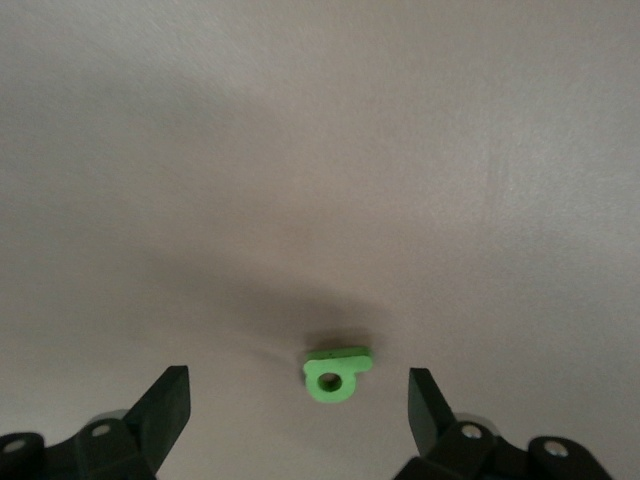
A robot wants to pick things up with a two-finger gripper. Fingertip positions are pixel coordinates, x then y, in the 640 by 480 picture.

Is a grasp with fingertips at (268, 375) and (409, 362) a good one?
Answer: Yes

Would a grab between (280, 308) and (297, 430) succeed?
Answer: No

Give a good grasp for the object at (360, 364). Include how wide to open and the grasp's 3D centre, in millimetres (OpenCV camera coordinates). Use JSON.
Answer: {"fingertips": [[333, 329], [342, 413]], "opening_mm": 46, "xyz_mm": [7, 62, 186]}

